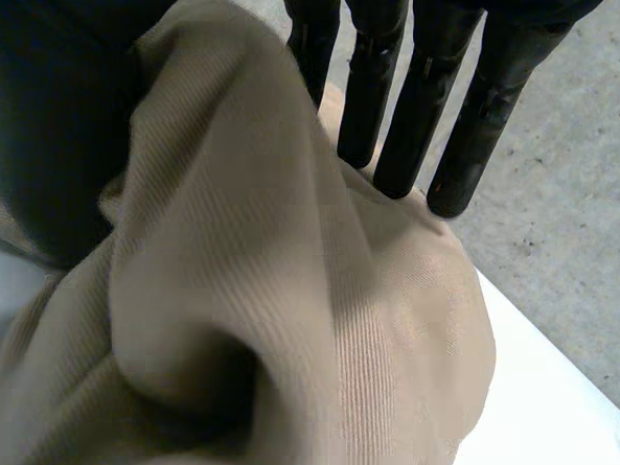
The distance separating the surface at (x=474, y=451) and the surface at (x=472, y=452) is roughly 2 mm.
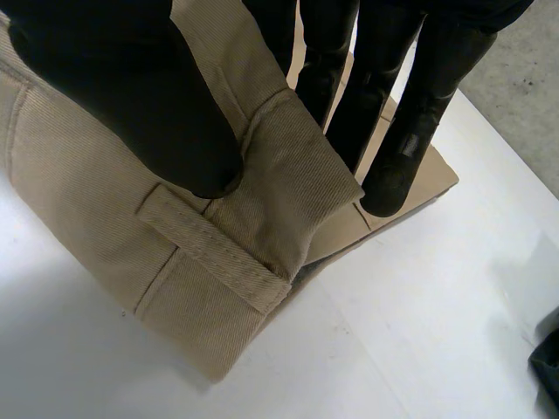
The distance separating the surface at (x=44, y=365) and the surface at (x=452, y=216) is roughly 325 mm.
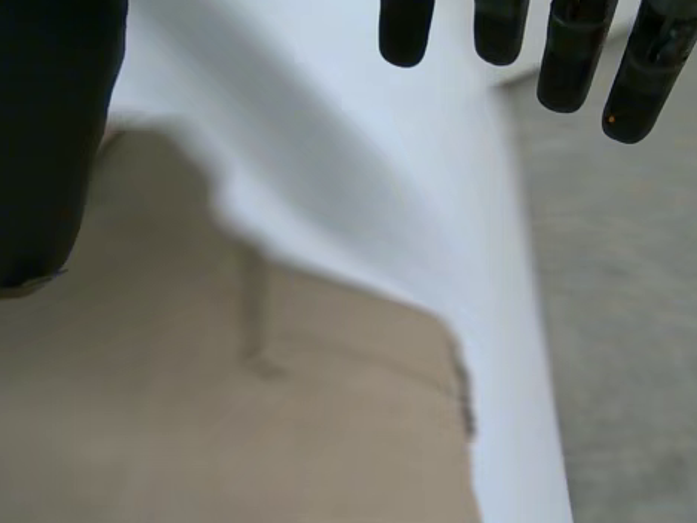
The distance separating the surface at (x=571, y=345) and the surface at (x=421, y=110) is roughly 339 mm.
